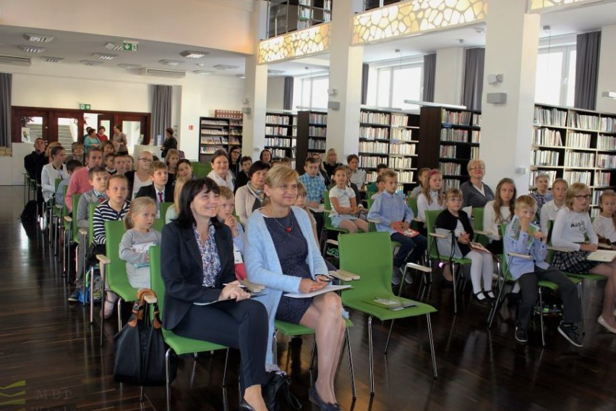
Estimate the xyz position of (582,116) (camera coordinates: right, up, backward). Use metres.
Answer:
(4.54, 1.48, -9.40)

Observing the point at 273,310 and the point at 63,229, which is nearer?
the point at 273,310

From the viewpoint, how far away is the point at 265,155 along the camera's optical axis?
10520mm

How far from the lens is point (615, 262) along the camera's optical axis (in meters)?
5.08

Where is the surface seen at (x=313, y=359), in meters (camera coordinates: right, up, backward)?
(0.04, -1.05, -3.92)

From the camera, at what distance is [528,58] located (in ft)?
23.2

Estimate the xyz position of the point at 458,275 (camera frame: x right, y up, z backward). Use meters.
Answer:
(1.64, -0.76, -6.24)

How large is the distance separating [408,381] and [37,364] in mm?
2426

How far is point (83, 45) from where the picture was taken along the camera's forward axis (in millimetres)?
13116

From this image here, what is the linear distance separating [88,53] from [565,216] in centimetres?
1288

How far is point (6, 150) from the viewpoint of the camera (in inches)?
642

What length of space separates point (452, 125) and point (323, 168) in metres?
2.81

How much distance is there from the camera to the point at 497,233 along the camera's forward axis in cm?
579

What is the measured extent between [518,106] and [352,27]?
416 cm

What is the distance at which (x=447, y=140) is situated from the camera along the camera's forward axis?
10.5m

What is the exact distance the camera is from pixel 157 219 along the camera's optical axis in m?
4.53

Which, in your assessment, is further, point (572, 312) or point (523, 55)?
point (523, 55)

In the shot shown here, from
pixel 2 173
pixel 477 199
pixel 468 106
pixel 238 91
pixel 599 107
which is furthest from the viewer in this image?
pixel 238 91

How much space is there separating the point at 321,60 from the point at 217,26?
3.37 m

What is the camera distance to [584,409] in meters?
3.46

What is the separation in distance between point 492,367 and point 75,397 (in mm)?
2757

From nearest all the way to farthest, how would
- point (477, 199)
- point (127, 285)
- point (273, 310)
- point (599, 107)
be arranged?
point (273, 310)
point (127, 285)
point (477, 199)
point (599, 107)

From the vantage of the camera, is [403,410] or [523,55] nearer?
[403,410]
